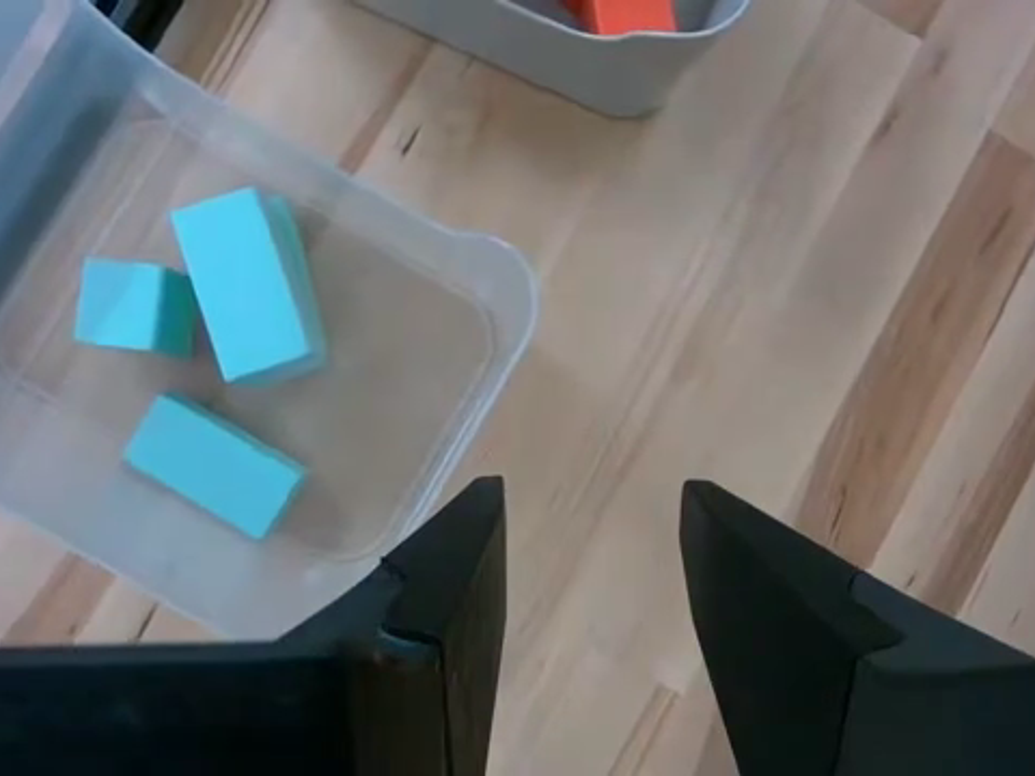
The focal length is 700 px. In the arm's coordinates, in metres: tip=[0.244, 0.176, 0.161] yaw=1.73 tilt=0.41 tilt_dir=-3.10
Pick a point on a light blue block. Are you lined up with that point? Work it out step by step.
Light blue block: pixel (192, 451)
Where the gripper would land: (555, 469)
Error right in the image ≈ -0.136 m
Error up in the image ≈ 0.008 m
Image right, in the arm's axes = (cos(yaw), sin(yaw)) = (cos(1.73), sin(1.73)) = (-0.159, 0.987)
Image up, in the arm's axes = (-sin(yaw), cos(yaw)) = (-0.987, -0.159)
Move = error right * image right + error up * image up = -0.136 * (-0.159, 0.987) + 0.008 * (-0.987, -0.159) = (0.014, -0.136) m
New position = tip + move = (0.244, 0.176) + (0.014, -0.136) = (0.258, 0.040) m
Length of the move = sqrt(0.014^2 + (-0.136)^2) = 0.137 m
Lined up (within 0.02 m)? 0.137 >= 0.02, so no
